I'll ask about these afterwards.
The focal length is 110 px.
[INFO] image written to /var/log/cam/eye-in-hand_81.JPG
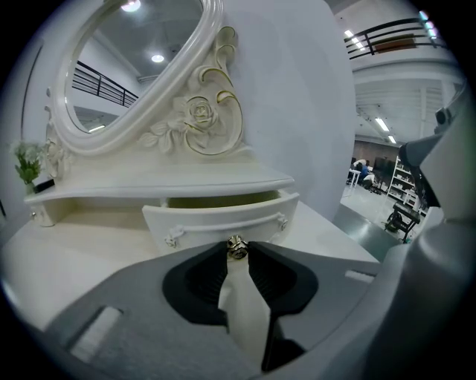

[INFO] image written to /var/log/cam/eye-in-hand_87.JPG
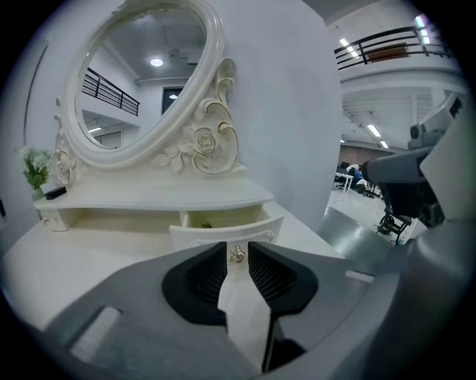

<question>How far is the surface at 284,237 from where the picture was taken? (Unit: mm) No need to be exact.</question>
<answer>About 237 millimetres</answer>
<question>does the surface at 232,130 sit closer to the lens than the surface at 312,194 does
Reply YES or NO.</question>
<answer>YES</answer>
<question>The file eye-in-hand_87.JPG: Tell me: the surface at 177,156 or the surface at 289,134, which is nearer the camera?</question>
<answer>The surface at 177,156</answer>
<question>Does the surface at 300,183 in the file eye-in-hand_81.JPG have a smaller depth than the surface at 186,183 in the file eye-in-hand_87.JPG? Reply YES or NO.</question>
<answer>NO</answer>
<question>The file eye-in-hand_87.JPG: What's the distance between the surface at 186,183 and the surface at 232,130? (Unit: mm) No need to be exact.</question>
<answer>About 178 millimetres</answer>
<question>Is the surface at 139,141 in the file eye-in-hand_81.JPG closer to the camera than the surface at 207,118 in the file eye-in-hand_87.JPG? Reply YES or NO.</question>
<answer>YES</answer>
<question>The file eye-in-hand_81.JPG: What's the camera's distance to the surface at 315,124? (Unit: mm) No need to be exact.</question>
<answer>About 302 millimetres</answer>
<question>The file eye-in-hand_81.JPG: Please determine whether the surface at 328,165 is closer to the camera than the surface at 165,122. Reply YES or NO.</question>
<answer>NO</answer>
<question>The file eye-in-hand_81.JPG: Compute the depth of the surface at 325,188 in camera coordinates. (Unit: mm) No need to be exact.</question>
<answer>About 418 millimetres</answer>
